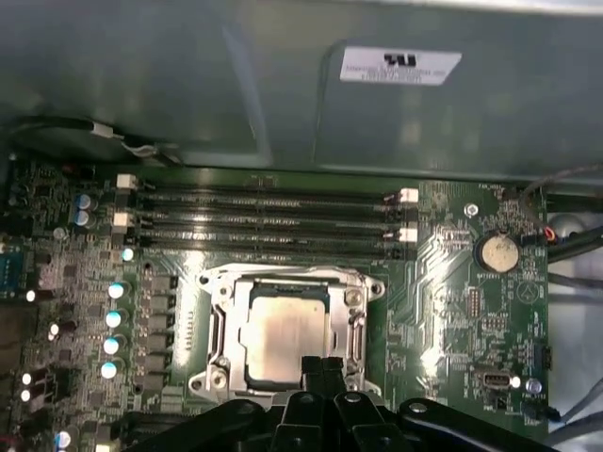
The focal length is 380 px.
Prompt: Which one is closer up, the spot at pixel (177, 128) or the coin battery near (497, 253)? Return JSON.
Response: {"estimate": "spot at pixel (177, 128)"}

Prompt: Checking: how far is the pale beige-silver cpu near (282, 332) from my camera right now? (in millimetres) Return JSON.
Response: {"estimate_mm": 194}

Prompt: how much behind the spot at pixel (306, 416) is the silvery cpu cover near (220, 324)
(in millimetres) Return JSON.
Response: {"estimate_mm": 98}

